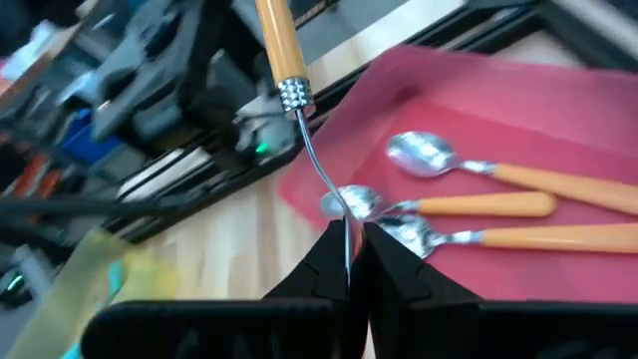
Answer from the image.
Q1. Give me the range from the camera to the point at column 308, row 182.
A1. around 30.9 cm

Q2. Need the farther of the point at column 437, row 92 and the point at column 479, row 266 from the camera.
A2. the point at column 437, row 92

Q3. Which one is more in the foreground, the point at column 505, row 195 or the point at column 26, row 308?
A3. the point at column 505, row 195

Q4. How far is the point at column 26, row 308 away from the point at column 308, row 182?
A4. around 67.9 cm

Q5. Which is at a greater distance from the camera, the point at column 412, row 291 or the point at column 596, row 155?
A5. the point at column 596, row 155

